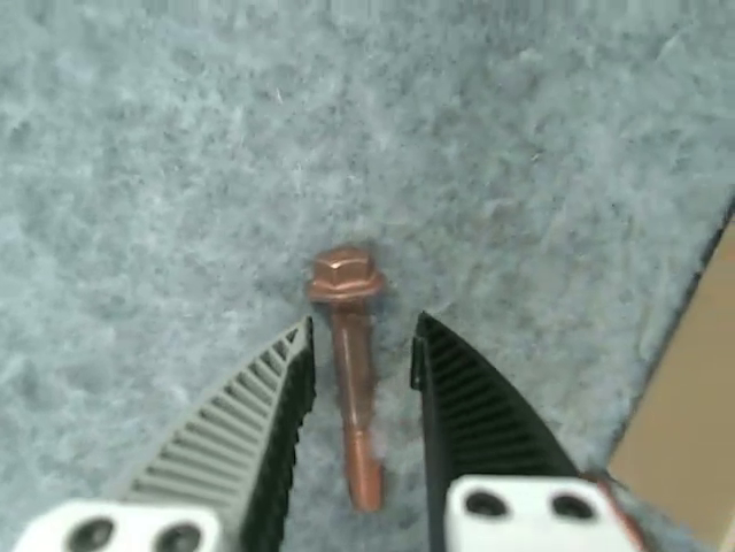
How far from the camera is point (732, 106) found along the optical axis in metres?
0.17

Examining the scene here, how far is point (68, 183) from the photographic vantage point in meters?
0.12

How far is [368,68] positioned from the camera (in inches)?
5.34

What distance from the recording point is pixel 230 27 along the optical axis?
126mm

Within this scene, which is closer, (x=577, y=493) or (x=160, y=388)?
(x=577, y=493)

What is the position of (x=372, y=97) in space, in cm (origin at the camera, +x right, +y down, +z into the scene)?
(0.4, -4.7, 13.7)

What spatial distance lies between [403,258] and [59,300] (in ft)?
0.29

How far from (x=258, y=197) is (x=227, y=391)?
0.172ft

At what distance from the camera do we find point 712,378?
5.90 inches

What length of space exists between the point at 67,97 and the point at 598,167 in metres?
0.14

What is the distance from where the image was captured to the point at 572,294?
6.32 inches

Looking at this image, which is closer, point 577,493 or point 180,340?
point 577,493

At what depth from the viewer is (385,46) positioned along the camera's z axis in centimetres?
13.6

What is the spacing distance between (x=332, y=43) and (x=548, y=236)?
3.24 inches

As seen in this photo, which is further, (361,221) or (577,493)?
(361,221)

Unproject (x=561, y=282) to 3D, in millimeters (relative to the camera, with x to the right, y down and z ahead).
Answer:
(62, 2, 159)

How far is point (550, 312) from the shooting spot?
160mm
